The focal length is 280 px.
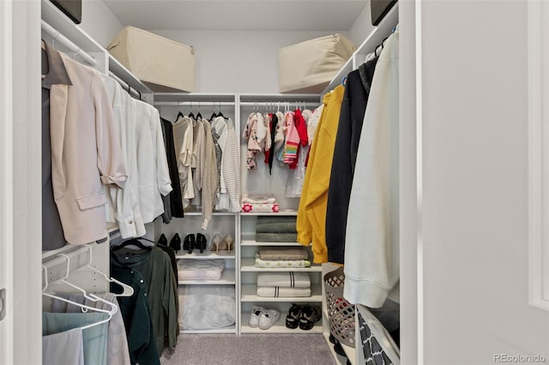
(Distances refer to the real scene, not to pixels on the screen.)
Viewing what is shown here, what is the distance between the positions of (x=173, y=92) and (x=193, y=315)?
1853 millimetres

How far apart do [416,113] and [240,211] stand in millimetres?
1925

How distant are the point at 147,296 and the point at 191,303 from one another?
59cm

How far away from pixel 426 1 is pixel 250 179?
91.1 inches

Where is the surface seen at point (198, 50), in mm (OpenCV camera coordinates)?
(-691, -1206, 2586)

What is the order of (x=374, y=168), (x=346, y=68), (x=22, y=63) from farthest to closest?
(x=346, y=68) > (x=374, y=168) > (x=22, y=63)

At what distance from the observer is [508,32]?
318 mm

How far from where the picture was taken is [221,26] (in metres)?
2.51

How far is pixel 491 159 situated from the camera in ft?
1.13

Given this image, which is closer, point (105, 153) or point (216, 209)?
point (105, 153)

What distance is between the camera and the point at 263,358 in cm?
198

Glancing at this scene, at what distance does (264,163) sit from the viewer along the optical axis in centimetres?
266

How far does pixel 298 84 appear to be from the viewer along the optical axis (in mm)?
2246

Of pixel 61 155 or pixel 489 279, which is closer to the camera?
pixel 489 279

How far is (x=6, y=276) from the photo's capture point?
49 cm

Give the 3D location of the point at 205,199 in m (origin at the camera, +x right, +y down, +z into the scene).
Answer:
(-0.53, 0.13, 2.19)

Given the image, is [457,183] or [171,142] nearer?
[457,183]

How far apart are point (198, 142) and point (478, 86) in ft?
6.69

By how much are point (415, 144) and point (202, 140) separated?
1.94m

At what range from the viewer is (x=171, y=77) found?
2201mm

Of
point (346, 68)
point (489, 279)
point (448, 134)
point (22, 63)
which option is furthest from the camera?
point (346, 68)

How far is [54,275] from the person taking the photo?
1064mm

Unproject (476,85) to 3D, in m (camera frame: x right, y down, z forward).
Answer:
(0.26, -0.12, 0.36)
